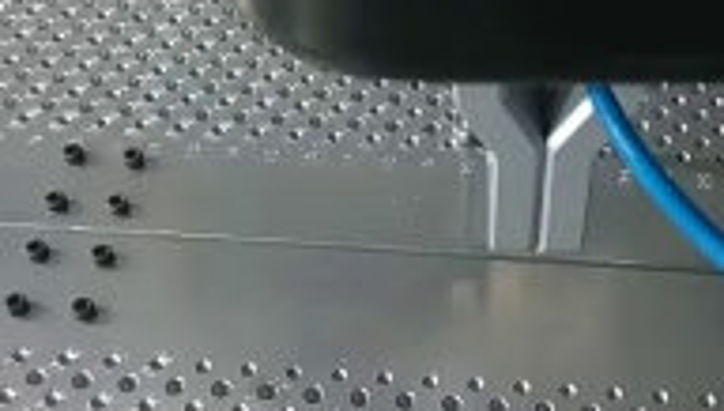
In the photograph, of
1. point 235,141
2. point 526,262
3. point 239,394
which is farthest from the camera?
point 235,141

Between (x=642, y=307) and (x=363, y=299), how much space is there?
128 millimetres

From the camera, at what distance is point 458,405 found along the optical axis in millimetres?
496

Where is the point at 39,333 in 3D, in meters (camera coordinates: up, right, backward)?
(-0.057, -0.142, -0.525)

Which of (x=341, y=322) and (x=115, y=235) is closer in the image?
(x=341, y=322)

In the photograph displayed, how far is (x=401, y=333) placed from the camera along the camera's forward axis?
51.6 cm

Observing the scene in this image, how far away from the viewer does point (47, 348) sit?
1.706ft

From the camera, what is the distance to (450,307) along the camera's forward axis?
523mm

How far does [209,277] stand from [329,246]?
5.8cm

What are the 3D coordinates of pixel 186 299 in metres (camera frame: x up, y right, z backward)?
(-0.043, -0.080, -0.533)

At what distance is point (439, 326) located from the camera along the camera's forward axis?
0.52 meters

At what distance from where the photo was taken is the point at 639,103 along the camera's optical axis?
0.60 metres

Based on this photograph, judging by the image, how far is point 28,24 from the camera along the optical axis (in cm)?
65.3

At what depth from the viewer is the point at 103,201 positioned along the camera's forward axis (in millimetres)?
571

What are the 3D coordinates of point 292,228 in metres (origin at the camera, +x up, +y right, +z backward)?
(-0.011, -0.033, -0.556)

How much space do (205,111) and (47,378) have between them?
0.544 feet

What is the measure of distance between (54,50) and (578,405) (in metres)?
0.34

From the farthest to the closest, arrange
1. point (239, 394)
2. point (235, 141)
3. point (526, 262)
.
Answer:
1. point (235, 141)
2. point (526, 262)
3. point (239, 394)

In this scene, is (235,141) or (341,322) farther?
(235,141)

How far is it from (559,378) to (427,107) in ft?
0.57

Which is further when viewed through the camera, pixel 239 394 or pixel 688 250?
pixel 688 250

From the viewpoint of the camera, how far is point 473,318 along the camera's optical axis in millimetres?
519

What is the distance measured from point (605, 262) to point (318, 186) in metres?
0.15
